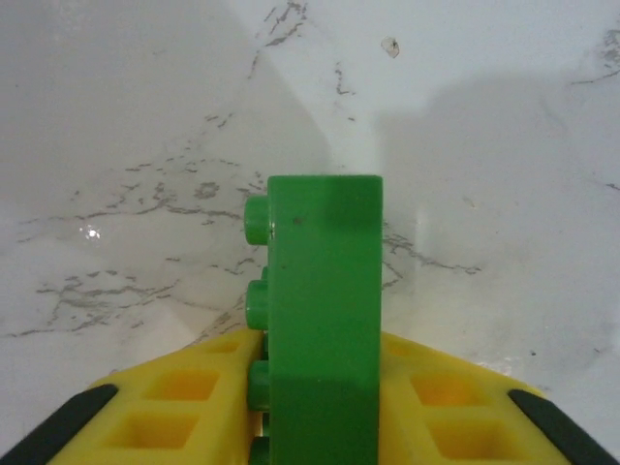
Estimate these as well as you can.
Camera distance of the green brick at (325, 320)?
Depth: 6.6cm.

Compute the norm of the vector from the green brick at (325, 320) to point (453, 95).
Around 6.7cm.

How much distance separates the camera from point (455, 366)?
Roughly 7.2cm.

